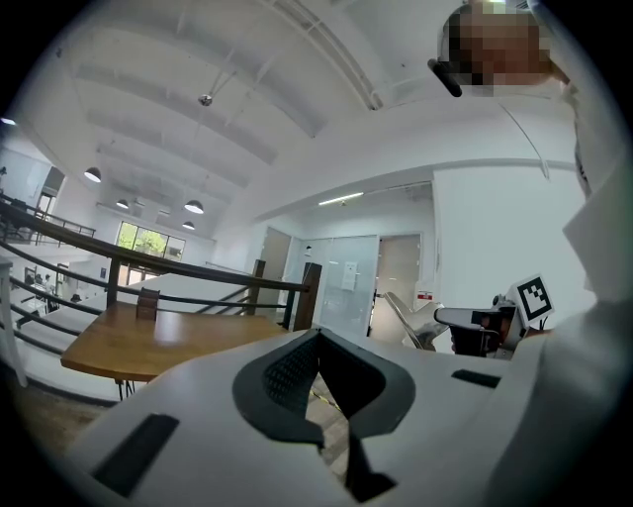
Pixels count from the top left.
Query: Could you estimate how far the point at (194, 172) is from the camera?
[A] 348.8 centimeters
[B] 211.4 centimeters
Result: A
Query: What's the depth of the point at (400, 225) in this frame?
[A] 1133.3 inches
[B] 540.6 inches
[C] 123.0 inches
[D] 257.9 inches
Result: C
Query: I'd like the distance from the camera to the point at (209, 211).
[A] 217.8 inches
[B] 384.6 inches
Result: A
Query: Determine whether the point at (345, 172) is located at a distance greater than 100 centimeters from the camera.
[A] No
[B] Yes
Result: B
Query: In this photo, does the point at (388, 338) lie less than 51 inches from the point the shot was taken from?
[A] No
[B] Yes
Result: A
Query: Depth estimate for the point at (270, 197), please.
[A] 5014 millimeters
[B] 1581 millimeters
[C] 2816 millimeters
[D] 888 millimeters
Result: C
